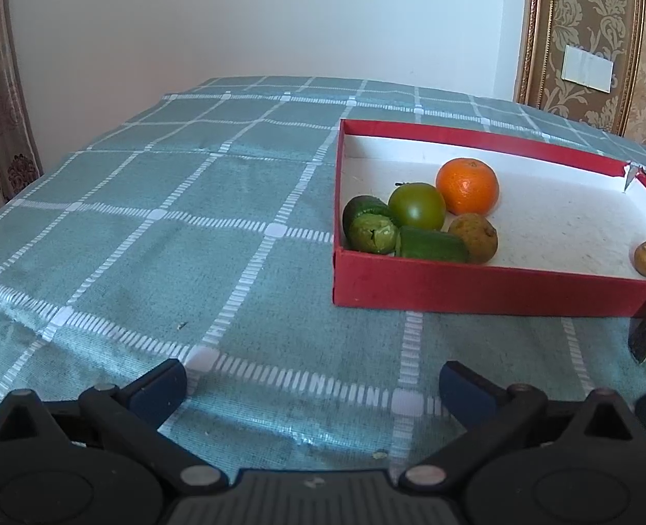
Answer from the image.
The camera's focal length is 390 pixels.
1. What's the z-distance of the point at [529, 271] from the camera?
around 15.8 centimetres
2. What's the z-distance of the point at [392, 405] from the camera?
around 14.3 centimetres
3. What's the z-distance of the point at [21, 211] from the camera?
around 26.6 centimetres
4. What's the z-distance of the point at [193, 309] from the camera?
around 18.3 centimetres
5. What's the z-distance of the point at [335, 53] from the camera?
around 75.4 centimetres
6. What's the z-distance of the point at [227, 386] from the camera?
around 14.8 centimetres
